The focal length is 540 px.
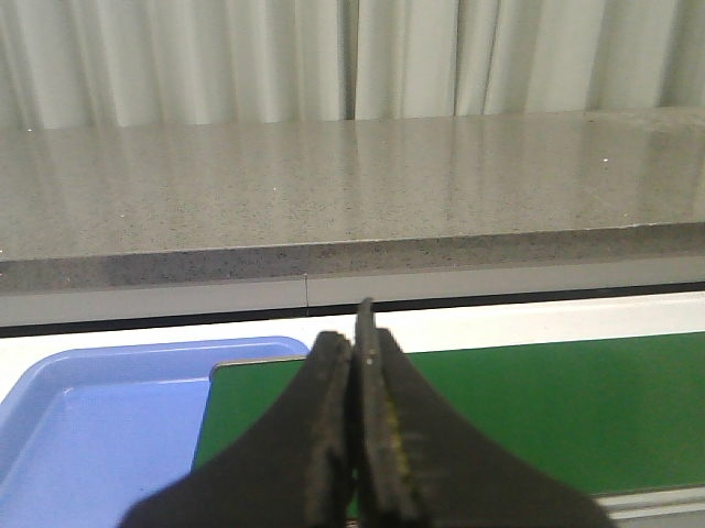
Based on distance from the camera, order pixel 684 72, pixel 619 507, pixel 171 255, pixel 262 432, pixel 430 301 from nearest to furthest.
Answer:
pixel 262 432
pixel 619 507
pixel 171 255
pixel 430 301
pixel 684 72

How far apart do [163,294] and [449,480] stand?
23.41 inches

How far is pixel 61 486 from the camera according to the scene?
41.6cm

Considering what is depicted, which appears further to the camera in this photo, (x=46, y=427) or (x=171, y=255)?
(x=171, y=255)

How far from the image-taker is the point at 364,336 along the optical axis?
113mm

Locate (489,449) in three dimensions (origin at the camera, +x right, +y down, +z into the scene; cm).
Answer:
(1.8, 2.7, 7.1)

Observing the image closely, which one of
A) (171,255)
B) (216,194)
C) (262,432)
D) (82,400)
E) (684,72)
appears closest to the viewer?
(262,432)

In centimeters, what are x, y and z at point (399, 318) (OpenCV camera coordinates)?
(5.4, 9.3, 63.3)

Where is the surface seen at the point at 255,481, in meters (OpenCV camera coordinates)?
(-0.012, 0.029, 0.065)

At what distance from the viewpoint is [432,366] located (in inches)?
17.35

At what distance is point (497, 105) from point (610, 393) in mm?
942

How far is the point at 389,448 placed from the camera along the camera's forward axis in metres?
0.074

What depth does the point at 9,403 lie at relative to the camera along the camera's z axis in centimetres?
45.9

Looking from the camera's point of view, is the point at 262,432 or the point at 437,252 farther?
the point at 437,252

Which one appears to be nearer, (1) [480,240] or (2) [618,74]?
(1) [480,240]

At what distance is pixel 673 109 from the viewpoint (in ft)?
3.715

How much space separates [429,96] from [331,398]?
46.94 inches

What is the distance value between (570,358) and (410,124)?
0.782 metres

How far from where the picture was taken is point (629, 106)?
4.181 feet

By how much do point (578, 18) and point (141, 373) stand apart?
1128 millimetres

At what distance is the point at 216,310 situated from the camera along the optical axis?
2.065ft

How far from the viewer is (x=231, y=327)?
62.3 centimetres

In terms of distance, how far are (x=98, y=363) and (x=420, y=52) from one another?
3.025 ft
